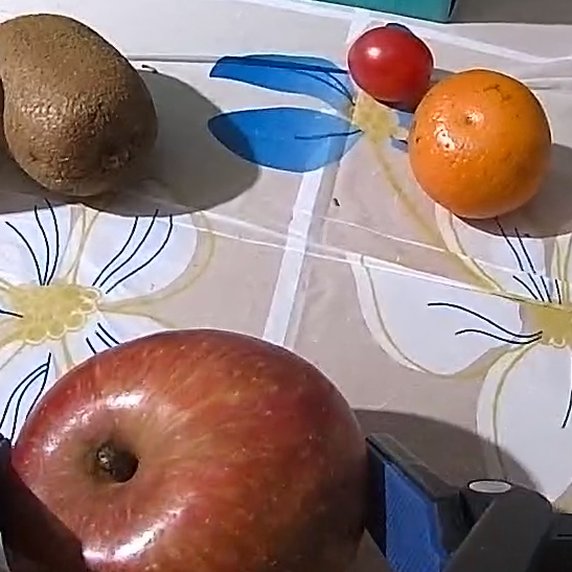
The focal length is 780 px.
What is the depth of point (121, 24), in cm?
28.3
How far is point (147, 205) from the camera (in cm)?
23.0
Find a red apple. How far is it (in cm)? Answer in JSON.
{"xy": [184, 496], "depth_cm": 11.0}
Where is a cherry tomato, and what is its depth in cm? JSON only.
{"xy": [388, 61], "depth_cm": 23.8}
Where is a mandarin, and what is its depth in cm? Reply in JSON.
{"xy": [481, 141], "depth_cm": 19.5}
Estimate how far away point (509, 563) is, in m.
0.075
